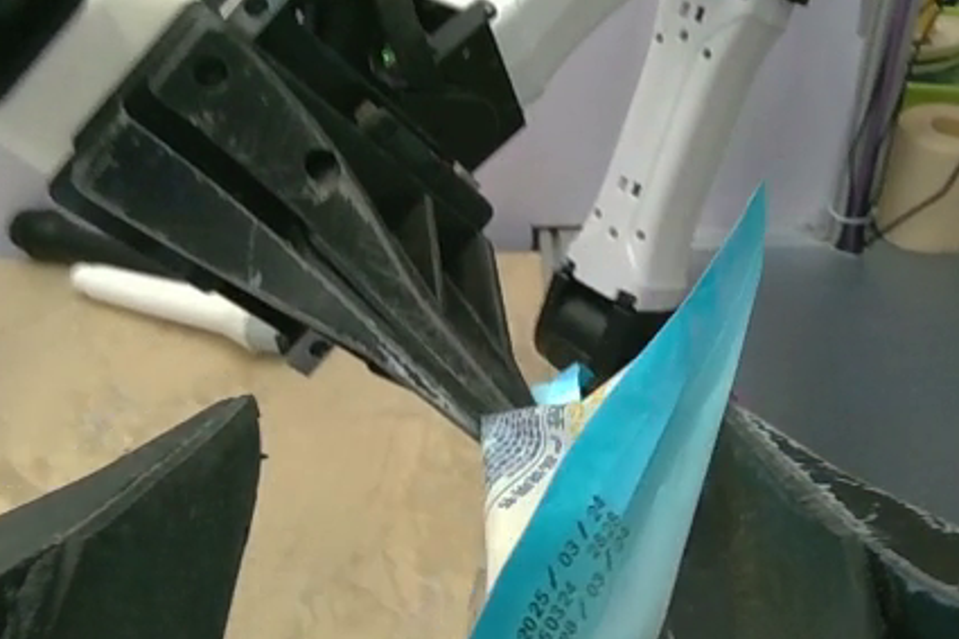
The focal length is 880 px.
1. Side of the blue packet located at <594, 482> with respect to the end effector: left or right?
right
